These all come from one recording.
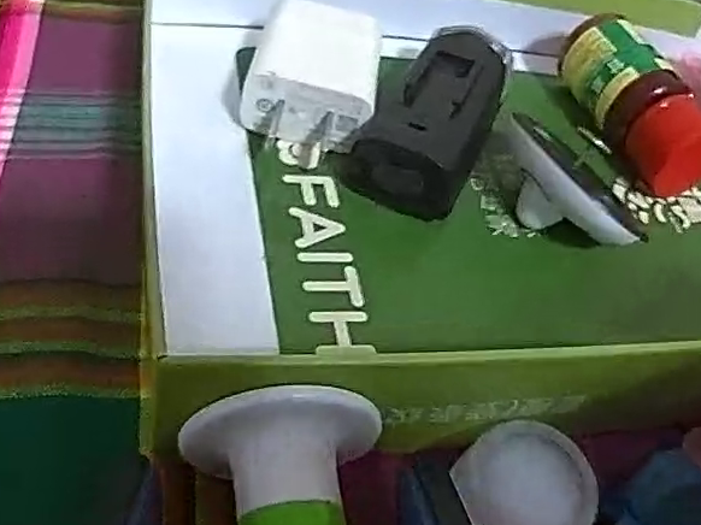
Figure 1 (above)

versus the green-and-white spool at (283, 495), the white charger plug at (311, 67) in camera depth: farther
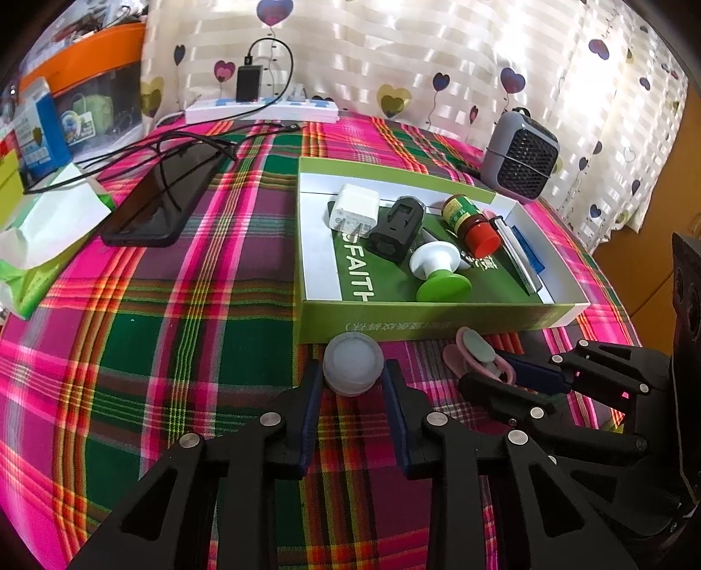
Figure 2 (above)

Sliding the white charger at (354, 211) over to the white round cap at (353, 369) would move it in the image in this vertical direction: down.
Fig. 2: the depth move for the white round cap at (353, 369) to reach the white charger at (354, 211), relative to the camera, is farther
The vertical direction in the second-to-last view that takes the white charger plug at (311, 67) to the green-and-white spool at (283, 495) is down.
